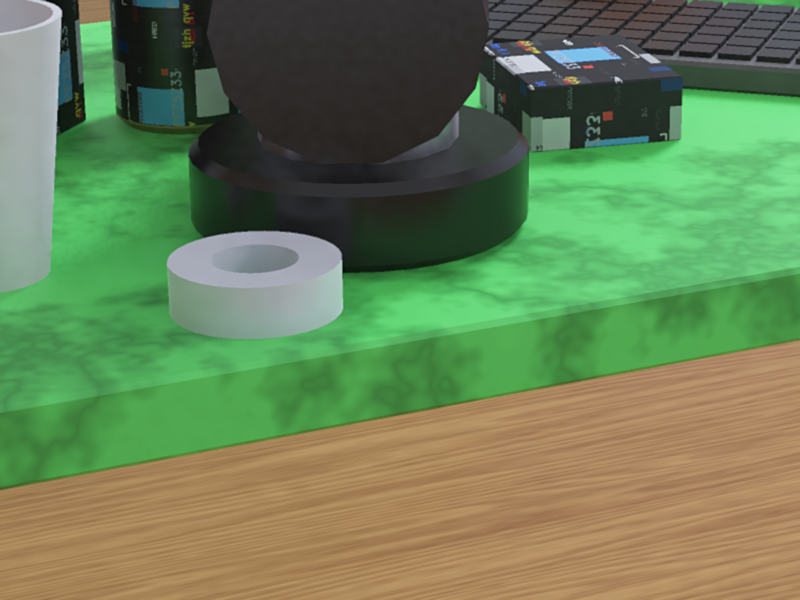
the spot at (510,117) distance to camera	1.036 m
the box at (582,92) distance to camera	1.006 m
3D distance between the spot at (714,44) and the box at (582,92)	0.144 m
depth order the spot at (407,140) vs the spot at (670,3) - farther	the spot at (670,3)
